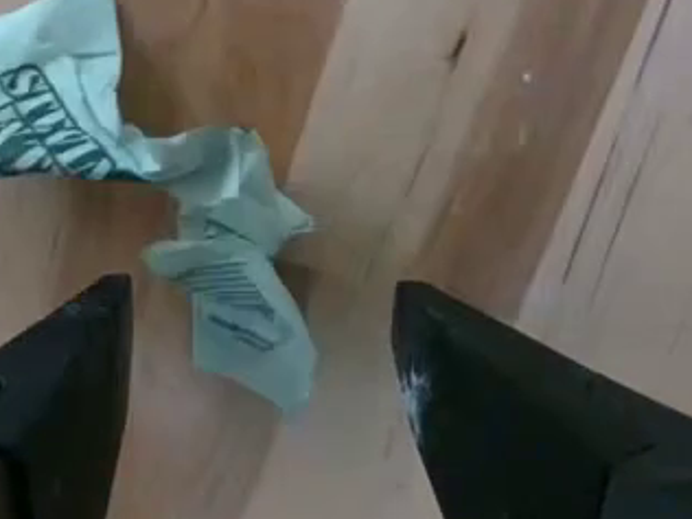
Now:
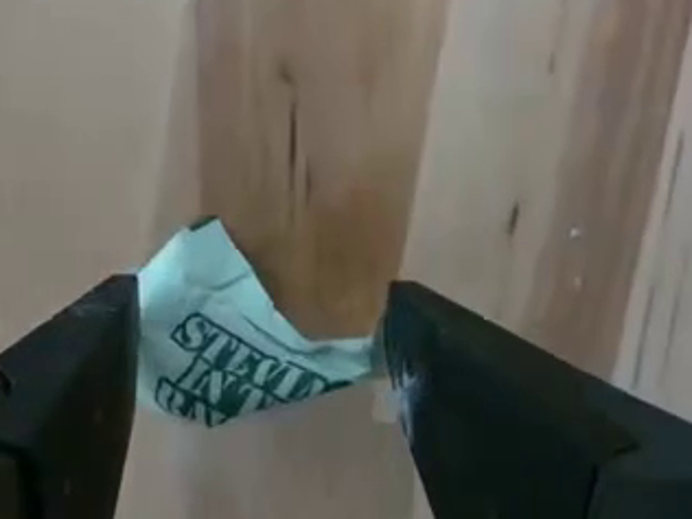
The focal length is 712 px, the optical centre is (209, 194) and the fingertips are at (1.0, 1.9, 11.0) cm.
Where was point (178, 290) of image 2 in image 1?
[25, 39]
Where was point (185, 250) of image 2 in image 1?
[56, 9]
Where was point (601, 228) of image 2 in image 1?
[560, 75]
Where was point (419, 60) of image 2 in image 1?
out of view
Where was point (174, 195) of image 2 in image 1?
out of view
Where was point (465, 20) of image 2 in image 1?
out of view
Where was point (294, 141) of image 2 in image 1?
out of view
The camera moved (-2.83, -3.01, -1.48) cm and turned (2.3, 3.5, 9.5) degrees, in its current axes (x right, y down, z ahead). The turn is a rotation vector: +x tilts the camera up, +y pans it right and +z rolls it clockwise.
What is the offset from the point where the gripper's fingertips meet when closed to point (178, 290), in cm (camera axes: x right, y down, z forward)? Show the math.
In image 1: (25, 39)
Lens distortion: small
Without the rotation = (25, 39) rotated by (-2.3, -3.5, -9.5) degrees = (-42, 102)
Parallax in x = -42 - 178 = -220 px
Pixels from centre = -42 - 209 = -251 px
Depth = (focal length × move right - pixels from centre × move ahead) / parallax = (712 × (-2.83) - (-251) × (-1.48)) / (-220) = (-2014.96 - 371.48) / (-220) = -2386.44 / (-220) = 10.8 cm
Right of the camera = (x - centre x) × depth / focal length = (178 - 209) × 10.8 / 712 = -0.5 cm
Down from the camera = (y - centre y) × depth / focal length = (290 - 194) × 10.8 / 712 = 1.5 cm
From the fingertips = (right, down, depth) - fingertips = (-0.5, 1.5, 10.8) - (1.0, 1.9, 11.0) = (-1.5, -0.4, -0.2) cm
Between the fingers? yes
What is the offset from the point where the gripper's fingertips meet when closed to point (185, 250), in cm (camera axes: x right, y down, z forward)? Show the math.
In image 1: (56, 9)
Lens distortion: small
Without the rotation = (56, 9) rotated by (-2.3, -3.5, -9.5) degrees = (-15, 68)
Parallax in x = -15 - 185 = -200 px
Pixels from centre = -15 - 209 = -224 px
Depth = (focal length × move right - pixels from centre × move ahead) / parallax = (712 × (-2.83) - (-224) × (-1.48)) / (-200) = (-2014.96 - 331.52) / (-200) = -2346.48 / (-200) = 11.7 cm
Right of the camera = (x - centre x) × depth / focal length = (185 - 209) × 11.7 / 712 = -0.4 cm
Down from the camera = (y - centre y) × depth / focal length = (250 - 194) × 11.7 / 712 = 0.9 cm
From the fingertips = (right, down, depth) - fingertips = (-0.4, 0.9, 11.7) - (1.0, 1.9, 11.0) = (-1.4, -1.0, 0.7) cm
Between the fingers? maybe
